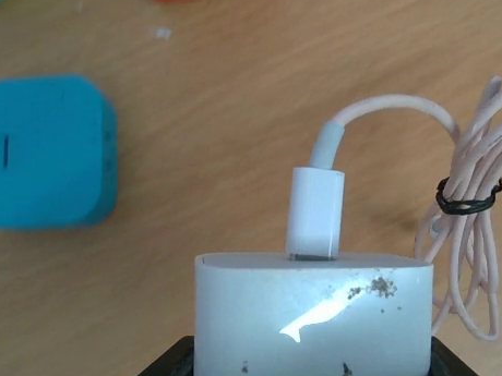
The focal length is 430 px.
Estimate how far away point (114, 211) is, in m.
0.19
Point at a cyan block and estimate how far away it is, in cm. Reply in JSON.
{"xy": [46, 154], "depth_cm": 17.8}
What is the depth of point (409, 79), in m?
0.20
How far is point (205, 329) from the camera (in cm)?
6.7
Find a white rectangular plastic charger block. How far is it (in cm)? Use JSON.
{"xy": [313, 350], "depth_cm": 6.6}
